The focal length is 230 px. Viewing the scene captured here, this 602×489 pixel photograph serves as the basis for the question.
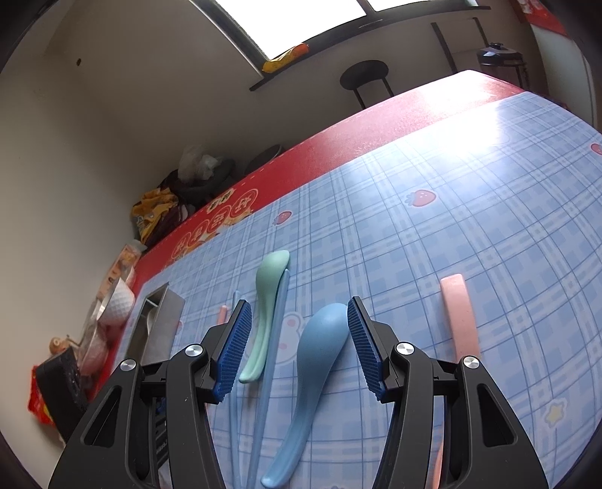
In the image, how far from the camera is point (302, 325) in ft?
0.598

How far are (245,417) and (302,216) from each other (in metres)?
0.226

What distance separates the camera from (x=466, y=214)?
0.150m

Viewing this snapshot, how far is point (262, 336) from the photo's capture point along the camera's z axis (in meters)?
0.190

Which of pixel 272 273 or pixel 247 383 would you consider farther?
pixel 272 273

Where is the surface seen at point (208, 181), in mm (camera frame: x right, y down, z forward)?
(-427, -329, 1030)

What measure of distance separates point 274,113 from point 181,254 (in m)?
0.896

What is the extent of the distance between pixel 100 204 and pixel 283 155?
97.2 centimetres

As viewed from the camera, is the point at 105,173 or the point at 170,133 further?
the point at 170,133

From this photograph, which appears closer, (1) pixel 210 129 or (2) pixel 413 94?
(2) pixel 413 94

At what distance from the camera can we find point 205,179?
104.0 centimetres

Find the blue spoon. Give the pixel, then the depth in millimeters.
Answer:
(312, 357), 142 millimeters

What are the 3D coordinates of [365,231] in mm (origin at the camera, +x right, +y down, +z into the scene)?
(63, -16, 206)

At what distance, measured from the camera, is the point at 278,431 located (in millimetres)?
129

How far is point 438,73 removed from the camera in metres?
0.770

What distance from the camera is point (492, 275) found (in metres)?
0.112

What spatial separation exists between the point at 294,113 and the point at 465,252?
112.9 cm

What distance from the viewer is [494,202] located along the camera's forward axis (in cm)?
13.7
